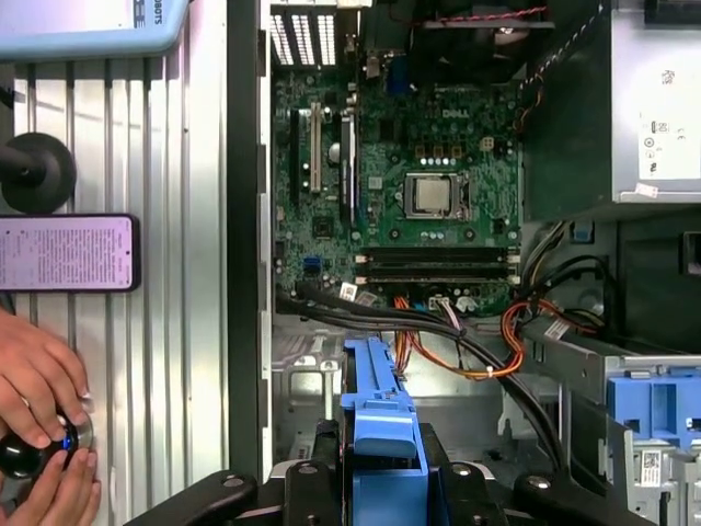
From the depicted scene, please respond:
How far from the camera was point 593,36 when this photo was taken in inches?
12.35

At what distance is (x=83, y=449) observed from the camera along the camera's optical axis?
0.430 metres

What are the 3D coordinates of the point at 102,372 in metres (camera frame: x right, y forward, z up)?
(-0.257, 0.444, -0.107)

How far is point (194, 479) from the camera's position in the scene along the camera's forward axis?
0.446 meters

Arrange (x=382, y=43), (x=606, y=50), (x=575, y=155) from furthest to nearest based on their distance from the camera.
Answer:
1. (x=382, y=43)
2. (x=575, y=155)
3. (x=606, y=50)

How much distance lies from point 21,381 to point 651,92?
1.840 feet

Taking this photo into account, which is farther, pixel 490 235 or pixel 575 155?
pixel 490 235

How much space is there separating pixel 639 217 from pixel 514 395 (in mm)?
199

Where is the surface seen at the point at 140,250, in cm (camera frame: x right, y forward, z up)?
(-21.6, 44.3, 1.8)

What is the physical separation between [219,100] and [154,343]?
0.852 feet

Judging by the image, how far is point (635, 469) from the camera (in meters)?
0.285

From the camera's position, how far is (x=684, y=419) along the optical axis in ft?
0.932

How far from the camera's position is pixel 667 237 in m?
0.376

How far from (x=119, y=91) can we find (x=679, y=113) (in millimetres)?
493

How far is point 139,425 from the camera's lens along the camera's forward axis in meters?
0.446

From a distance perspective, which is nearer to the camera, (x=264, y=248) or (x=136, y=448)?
(x=264, y=248)

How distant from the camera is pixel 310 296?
0.370 metres

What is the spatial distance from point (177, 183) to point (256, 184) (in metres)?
0.209

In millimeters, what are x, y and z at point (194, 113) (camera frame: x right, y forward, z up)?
(-161, 444, 160)

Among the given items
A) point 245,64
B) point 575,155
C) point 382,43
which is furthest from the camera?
point 382,43

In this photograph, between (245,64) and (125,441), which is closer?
(245,64)

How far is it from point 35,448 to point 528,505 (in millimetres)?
463

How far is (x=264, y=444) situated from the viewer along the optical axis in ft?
0.920
